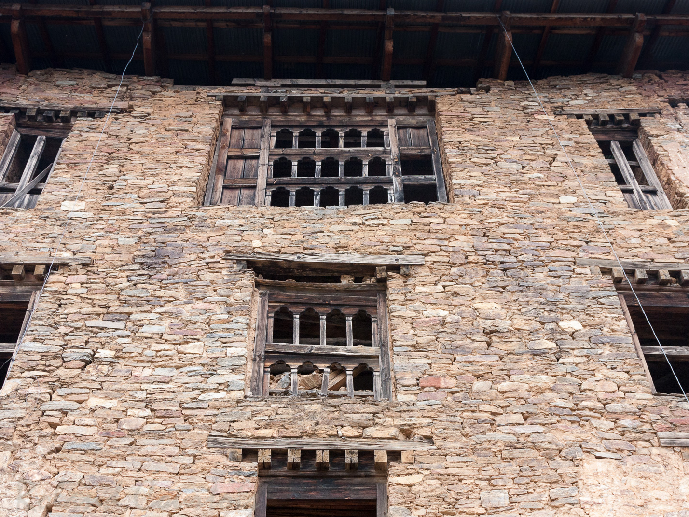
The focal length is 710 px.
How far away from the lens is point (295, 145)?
9975mm

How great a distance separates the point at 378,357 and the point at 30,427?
333 cm

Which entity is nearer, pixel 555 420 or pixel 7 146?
pixel 555 420

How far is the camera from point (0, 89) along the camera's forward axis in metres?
10.2

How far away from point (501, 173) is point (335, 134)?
2504mm

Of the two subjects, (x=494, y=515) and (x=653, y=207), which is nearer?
(x=494, y=515)

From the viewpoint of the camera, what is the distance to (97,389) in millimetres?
6758

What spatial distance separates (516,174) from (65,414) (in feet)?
19.5

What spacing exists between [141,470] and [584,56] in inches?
347

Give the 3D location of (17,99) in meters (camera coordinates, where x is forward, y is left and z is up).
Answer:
(10.04, 4.60, 2.24)

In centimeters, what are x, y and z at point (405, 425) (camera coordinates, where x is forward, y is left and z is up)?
(652, -56, -153)

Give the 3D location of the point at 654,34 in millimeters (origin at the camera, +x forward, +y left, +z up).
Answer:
(10727, -4699, 3396)

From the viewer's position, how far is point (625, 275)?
7877 mm

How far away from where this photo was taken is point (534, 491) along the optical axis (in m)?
6.09

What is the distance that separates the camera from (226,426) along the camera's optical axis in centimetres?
652

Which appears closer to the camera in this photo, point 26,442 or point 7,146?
point 26,442

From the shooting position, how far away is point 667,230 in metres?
8.45

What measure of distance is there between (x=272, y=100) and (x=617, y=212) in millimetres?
4991

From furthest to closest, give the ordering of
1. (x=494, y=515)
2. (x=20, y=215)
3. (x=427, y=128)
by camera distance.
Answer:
(x=427, y=128) → (x=20, y=215) → (x=494, y=515)

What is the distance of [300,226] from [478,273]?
85.0 inches

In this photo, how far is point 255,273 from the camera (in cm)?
797

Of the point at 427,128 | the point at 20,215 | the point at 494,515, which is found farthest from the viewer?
the point at 427,128

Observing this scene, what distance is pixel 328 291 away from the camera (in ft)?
25.8
